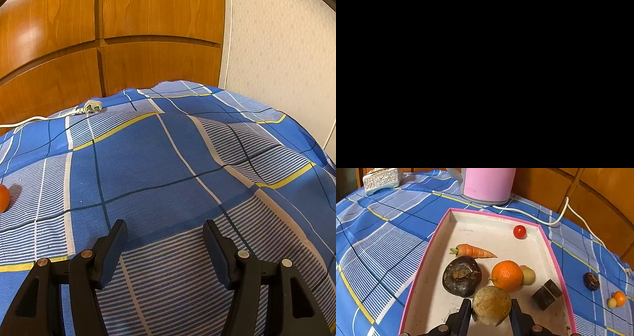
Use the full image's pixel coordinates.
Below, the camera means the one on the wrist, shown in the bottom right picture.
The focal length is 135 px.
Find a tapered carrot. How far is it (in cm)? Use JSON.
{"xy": [474, 251], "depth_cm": 19.1}
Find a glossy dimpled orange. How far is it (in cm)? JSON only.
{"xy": [507, 276], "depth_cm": 15.3}
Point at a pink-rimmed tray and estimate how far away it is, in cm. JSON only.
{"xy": [553, 254], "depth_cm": 20.4}
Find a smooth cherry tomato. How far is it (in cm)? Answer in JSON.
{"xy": [519, 232], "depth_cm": 24.6}
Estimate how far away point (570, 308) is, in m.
0.145
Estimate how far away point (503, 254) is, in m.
0.220
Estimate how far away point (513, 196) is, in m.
0.403
